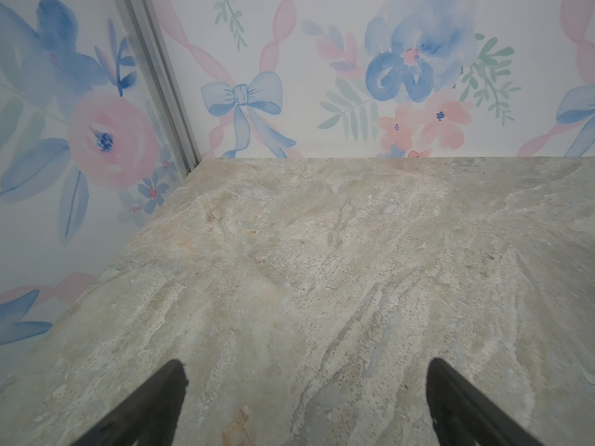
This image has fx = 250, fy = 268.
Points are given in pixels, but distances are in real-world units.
| dist point (308, 390) to point (311, 334) | 3.9 cm |
| camera range gap point (490, 109) over point (498, 360) | 20.9 cm |
| point (484, 300) camera depth | 21.2 cm |
| real distance point (484, 300) to point (490, 109) | 31.9 cm |
